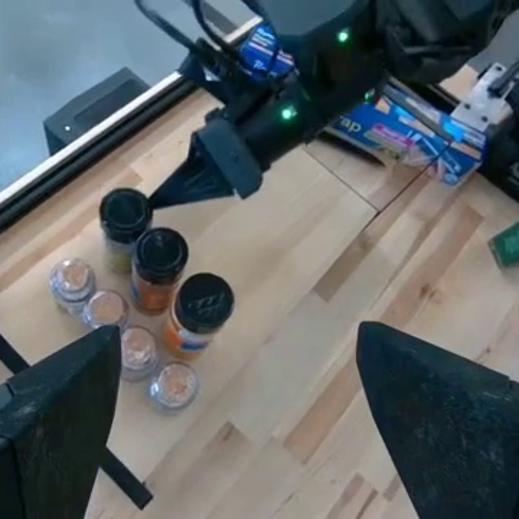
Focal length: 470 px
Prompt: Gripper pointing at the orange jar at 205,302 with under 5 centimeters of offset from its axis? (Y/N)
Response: N

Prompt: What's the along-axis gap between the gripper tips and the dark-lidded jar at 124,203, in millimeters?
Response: 287 millimeters.

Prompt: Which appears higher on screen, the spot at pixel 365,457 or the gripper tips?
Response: The gripper tips are higher in the 2D image.

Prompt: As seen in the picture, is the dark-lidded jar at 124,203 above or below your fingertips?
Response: The dark-lidded jar at 124,203 appears above the fingertips in the picture.

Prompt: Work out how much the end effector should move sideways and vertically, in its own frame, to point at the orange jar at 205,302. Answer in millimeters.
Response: The sideways and vertical offset from the gripper's axis to the orange jar at 205,302 is 2 millimeters to the left and 94 millimeters down.

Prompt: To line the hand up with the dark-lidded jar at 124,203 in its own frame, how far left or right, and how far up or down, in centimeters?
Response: It's 6.8 centimeters to the left and 3.1 centimeters down in the gripper's frame.

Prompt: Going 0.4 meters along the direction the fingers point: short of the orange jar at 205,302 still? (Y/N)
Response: N

